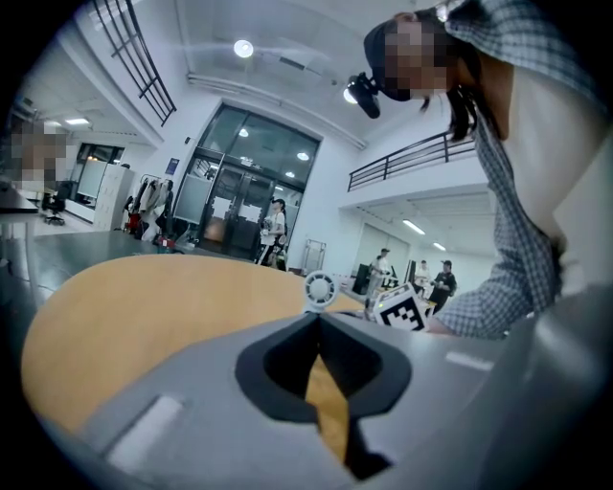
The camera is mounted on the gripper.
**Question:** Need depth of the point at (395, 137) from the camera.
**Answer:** Measured from the camera, the point at (395, 137) is 2.40m away.

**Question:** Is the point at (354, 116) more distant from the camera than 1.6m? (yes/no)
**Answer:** Yes.

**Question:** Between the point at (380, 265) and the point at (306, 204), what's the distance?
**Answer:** The point at (380, 265) and the point at (306, 204) are 2.18m apart.

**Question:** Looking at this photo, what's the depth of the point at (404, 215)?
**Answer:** From the lens, the point at (404, 215) is about 3.05m away.

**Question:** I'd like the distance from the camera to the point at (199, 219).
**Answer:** The point at (199, 219) has a depth from the camera of 2.53m.

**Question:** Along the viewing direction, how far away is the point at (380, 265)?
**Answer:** The distance between the camera and the point at (380, 265) comes out to 3.13m.

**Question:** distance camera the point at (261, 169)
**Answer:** The camera sees the point at (261, 169) at a depth of 2.89m.

